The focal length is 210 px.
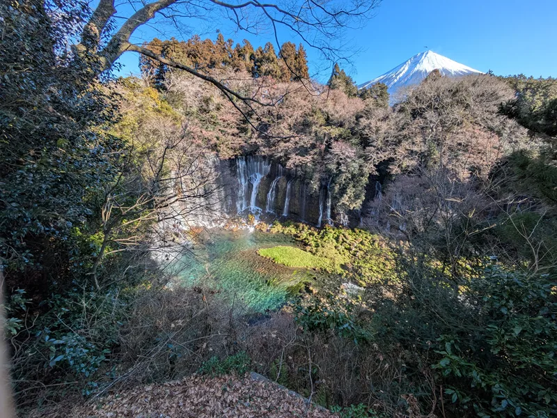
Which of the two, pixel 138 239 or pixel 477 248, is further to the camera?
pixel 477 248

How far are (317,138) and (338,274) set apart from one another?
27.2 ft

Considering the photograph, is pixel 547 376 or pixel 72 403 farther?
pixel 72 403

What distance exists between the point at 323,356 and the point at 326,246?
899 centimetres

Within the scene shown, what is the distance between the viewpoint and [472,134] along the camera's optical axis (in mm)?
9828

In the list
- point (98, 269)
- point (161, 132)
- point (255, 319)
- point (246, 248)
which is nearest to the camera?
point (98, 269)

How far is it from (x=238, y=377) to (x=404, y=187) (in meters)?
10.3

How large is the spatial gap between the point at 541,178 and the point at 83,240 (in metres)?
8.05

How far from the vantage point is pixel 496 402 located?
1714mm

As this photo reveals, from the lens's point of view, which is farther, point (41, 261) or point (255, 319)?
point (255, 319)

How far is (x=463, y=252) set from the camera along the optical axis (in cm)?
521

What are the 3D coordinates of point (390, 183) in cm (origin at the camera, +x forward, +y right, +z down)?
(1180, 634, -144)

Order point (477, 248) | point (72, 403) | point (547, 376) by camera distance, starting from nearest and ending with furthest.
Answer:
1. point (547, 376)
2. point (72, 403)
3. point (477, 248)

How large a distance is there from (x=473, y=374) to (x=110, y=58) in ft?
17.5

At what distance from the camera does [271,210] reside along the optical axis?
16062 millimetres

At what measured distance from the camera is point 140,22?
2.79m

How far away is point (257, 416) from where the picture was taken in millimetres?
2080

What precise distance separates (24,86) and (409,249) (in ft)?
23.4

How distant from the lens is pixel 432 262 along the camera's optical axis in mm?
5074

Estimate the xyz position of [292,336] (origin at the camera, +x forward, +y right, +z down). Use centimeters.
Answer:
(361, 24, 221)

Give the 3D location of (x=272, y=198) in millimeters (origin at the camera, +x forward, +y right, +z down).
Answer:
(16031, -456, -779)

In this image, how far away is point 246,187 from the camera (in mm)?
16453

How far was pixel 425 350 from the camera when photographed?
2.63 m
